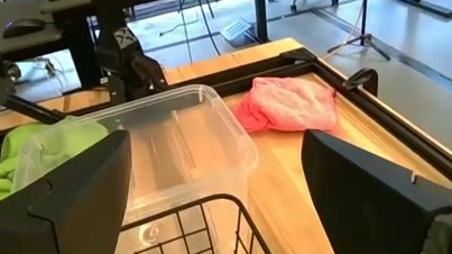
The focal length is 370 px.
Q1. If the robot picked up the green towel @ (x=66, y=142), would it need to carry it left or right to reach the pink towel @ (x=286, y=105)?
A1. Right.

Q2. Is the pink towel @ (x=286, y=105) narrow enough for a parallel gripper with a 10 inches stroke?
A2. Yes.

